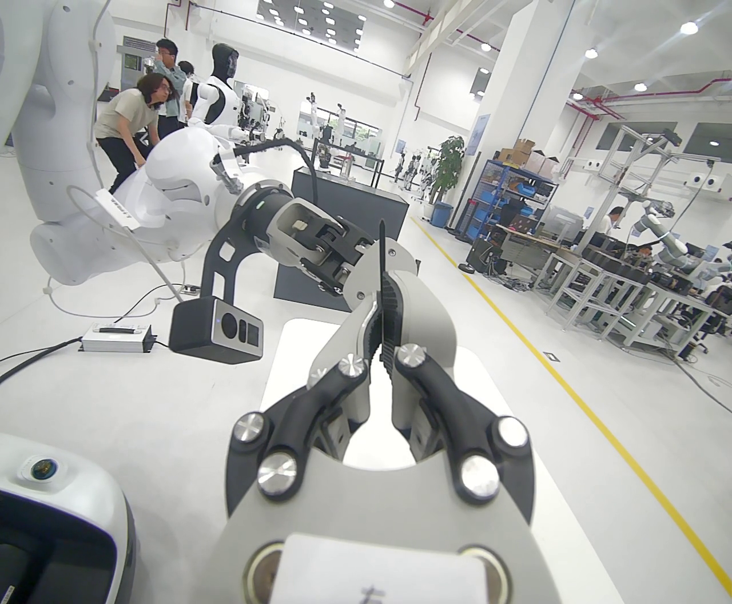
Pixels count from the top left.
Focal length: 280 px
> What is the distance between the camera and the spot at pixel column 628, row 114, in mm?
5053 millimetres from the camera.
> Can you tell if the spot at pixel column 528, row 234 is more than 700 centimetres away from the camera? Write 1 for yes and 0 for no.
0
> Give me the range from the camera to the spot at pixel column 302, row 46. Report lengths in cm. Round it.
Estimated at 527 centimetres.
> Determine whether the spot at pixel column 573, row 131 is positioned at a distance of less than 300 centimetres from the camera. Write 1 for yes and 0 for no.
0
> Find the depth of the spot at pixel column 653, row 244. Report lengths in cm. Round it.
Roughly 299 centimetres from the viewpoint.
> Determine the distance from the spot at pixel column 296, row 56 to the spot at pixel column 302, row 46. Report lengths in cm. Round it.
Estimated: 22 centimetres.
